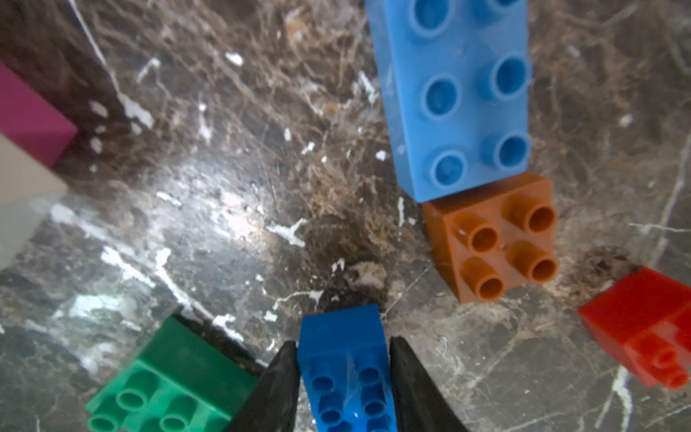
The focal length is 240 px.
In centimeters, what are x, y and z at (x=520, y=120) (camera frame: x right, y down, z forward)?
(4.5, -2.3, 6.2)

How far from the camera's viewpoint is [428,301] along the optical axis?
10.3 cm

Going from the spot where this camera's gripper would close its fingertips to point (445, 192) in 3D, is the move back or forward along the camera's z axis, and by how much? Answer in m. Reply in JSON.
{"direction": "back", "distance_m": 0.028}

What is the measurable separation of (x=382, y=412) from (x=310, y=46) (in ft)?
0.39

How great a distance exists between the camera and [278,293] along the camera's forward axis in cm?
9.7

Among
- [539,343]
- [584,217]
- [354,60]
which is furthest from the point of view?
[539,343]

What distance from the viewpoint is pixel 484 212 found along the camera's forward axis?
7.0 centimetres

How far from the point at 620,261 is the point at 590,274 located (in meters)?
0.01

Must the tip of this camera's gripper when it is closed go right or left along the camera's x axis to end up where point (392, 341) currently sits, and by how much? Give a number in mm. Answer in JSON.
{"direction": "right", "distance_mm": 18}

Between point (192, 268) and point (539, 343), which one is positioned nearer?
point (192, 268)

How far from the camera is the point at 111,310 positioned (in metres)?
0.10

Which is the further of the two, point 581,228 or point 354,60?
point 581,228

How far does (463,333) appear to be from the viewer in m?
0.11

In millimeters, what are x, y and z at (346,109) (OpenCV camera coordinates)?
(1, -31, 77)

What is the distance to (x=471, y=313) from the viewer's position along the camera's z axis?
0.11 meters

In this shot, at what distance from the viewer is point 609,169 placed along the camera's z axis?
0.292 feet

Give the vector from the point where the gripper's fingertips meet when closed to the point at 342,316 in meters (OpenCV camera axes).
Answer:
(-0.001, -0.014, 0.001)

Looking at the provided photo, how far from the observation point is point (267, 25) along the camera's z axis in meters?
0.07

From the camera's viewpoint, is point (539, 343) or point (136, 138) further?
point (539, 343)

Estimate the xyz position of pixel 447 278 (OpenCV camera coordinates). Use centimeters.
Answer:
(3.7, 2.1, 8.6)

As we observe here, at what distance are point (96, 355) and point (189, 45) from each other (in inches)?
4.77

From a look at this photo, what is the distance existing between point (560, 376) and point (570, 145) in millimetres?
112

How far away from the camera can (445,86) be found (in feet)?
0.19

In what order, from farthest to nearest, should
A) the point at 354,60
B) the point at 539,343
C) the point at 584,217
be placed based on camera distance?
the point at 539,343 → the point at 584,217 → the point at 354,60

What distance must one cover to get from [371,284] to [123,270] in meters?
0.09

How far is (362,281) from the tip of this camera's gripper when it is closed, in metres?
0.03

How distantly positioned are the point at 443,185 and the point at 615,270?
105mm
